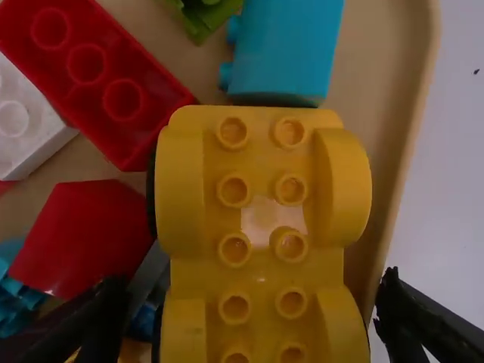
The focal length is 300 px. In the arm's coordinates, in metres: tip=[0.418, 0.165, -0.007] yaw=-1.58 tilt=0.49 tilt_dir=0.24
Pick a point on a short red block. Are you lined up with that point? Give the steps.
Short red block: at (87, 235)
Going straight down, the gripper lands at: (250, 291)
Offset right in the image ≈ -0.047 m
Offset up in the image ≈ 0.020 m
Image right, in the arm's axes = (cos(yaw), sin(yaw)) = (cos(-1.58), sin(-1.58)) = (-0.009, -1.000)
Image up, in the arm's axes = (-sin(yaw), cos(yaw)) = (1.000, -0.009)
Move = offset right × image right + offset up × image up = -0.047 × (-0.009, -1.000) + 0.020 × (1.000, -0.009) = (0.020, 0.047) m
New position = tip + move = (0.418, 0.165) + (0.020, 0.047) = (0.438, 0.212) m
Length of the move = √(0.020² + 0.047²) = 0.051 m
Lined up (within 0.02 m)? 0.051 ≥ 0.02, so no
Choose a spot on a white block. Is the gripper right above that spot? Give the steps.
White block: at (26, 116)
Going straight down, the gripper lands at: (250, 291)
Offset right in the image ≈ -0.077 m
Offset up in the image ≈ 0.058 m
Image right, in the arm's axes = (cos(yaw), sin(yaw)) = (cos(-1.58), sin(-1.58)) = (-0.009, -1.000)
Image up, in the arm's axes = (-sin(yaw), cos(yaw)) = (1.000, -0.009)
Move = offset right × image right + offset up × image up = -0.077 × (-0.009, -1.000) + 0.058 × (1.000, -0.009) = (0.059, 0.076) m
New position = tip + move = (0.418, 0.165) + (0.059, 0.076) = (0.477, 0.241) m
Length of the move = √(0.059² + 0.076²) = 0.096 m
Lined up (within 0.02 m)? 0.096 ≥ 0.02, so no
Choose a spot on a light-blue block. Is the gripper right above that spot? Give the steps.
Light-blue block: at (286, 49)
Going straight down, the gripper lands at: (250, 291)
Offset right in the image ≈ 0.012 m
Offset up in the image ≈ 0.071 m
Image right, in the arm's axes = (cos(yaw), sin(yaw)) = (cos(-1.58), sin(-1.58)) = (-0.009, -1.000)
Image up, in the arm's axes = (-sin(yaw), cos(yaw)) = (1.000, -0.009)
Move = offset right × image right + offset up × image up = 0.012 × (-0.009, -1.000) + 0.071 × (1.000, -0.009) = (0.071, -0.013) m
New position = tip + move = (0.418, 0.165) + (0.071, -0.013) = (0.489, 0.152) m
Length of the move = √(0.071² + (-0.013)²) = 0.072 m
Lined up (within 0.02 m)? 0.072 ≥ 0.02, so no
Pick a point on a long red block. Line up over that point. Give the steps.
Long red block: at (87, 63)
Going straight down, the gripper lands at: (250, 291)
Offset right in the image ≈ -0.049 m
Offset up in the image ≈ 0.072 m
Image right, in the arm's axes = (cos(yaw), sin(yaw)) = (cos(-1.58), sin(-1.58)) = (-0.009, -1.000)
Image up, in the arm's axes = (-sin(yaw), cos(yaw)) = (1.000, -0.009)
Move = offset right × image right + offset up × image up = -0.049 × (-0.009, -1.000) + 0.072 × (1.000, -0.009) = (0.072, 0.048) m
New position = tip + move = (0.418, 0.165) + (0.072, 0.048) = (0.490, 0.213) m
Length of the move = √(0.072² + 0.048²) = 0.087 m
Lined up to begin with (within 0.02 m)? 0.087 ≥ 0.02, so no
